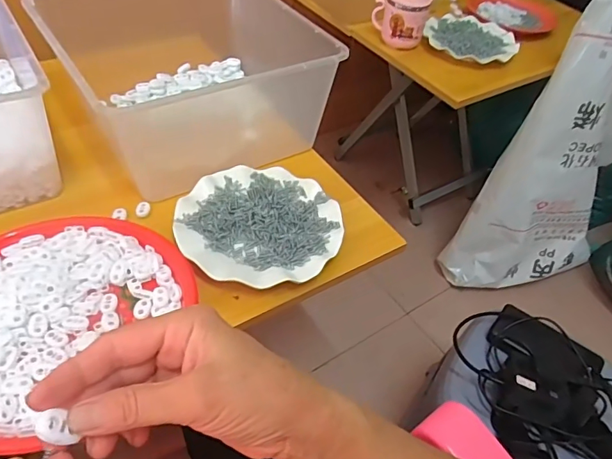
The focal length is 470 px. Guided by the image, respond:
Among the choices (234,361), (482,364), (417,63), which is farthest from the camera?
(417,63)

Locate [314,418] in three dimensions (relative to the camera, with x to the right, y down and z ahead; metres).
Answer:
(0.005, 0.099, 0.241)

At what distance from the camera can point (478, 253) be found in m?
1.022

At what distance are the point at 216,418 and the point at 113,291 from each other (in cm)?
29.0

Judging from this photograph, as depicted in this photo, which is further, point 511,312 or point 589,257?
point 589,257

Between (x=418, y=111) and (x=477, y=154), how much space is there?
21.2cm

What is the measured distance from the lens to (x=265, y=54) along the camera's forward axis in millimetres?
698

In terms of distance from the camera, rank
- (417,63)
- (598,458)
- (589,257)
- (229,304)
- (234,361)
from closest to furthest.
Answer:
1. (234,361)
2. (229,304)
3. (598,458)
4. (417,63)
5. (589,257)

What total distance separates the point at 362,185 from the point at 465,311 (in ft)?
1.637

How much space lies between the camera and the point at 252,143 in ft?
2.191

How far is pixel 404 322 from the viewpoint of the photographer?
103.2 cm

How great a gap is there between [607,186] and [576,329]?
0.389 metres

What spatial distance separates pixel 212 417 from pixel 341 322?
885mm

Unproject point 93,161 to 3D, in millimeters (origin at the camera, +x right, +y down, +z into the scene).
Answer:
(-259, -82, 590)

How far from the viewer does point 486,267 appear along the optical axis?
103.8 cm

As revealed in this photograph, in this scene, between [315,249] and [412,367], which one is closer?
[315,249]

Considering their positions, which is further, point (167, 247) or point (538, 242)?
point (538, 242)

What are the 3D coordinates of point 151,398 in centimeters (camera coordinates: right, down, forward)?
(-7.4, 8.1, 22.4)

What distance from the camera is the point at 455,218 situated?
128.8 centimetres

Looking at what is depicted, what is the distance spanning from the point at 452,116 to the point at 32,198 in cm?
98.7

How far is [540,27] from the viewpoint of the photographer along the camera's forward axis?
3.179 feet

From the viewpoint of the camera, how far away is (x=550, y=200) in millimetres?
923

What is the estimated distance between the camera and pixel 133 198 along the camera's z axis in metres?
0.564
